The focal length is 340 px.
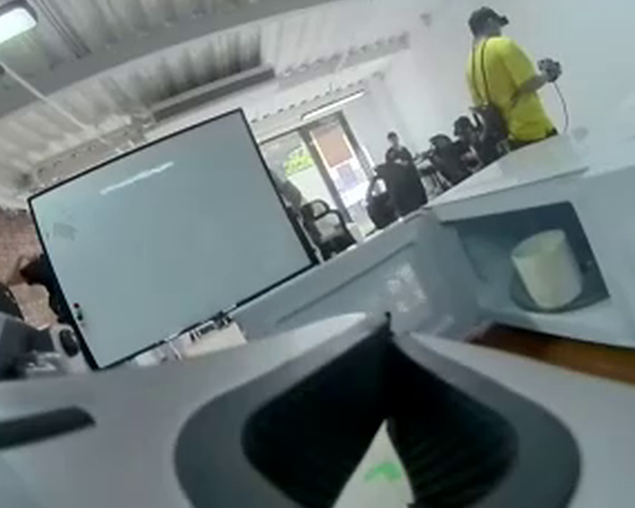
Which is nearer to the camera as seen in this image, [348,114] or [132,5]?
[132,5]

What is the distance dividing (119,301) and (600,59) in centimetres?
393.5

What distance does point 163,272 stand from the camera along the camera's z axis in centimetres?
160.6

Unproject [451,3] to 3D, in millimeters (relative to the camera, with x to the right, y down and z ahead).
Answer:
(1568, -3030, 3118)

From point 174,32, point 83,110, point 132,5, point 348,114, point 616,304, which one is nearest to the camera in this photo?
point 616,304

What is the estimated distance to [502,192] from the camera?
1.217 feet

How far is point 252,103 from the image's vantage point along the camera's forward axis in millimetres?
3724

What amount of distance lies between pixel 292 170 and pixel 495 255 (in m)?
3.745

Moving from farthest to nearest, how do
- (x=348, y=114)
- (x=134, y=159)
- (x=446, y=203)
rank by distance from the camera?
1. (x=348, y=114)
2. (x=134, y=159)
3. (x=446, y=203)

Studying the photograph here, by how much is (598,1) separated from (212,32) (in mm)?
3370

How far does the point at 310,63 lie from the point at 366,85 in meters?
0.805

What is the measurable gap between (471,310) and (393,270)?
167 millimetres

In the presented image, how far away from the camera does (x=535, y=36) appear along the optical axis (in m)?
2.419

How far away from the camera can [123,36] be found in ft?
7.105

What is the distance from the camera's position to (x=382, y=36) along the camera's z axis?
3.768 metres

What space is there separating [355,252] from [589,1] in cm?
331.1

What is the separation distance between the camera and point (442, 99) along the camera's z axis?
414.7cm

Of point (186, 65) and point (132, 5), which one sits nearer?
point (132, 5)

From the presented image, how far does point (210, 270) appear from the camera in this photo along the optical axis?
1641 mm

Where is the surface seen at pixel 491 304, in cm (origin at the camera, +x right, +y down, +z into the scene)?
(29.3, 10.0, 55.1)

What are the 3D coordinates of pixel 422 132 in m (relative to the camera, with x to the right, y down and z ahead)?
(1.597, -1.840, 4.783)

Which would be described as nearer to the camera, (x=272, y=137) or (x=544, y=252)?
(x=544, y=252)

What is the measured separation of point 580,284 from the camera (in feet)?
1.274
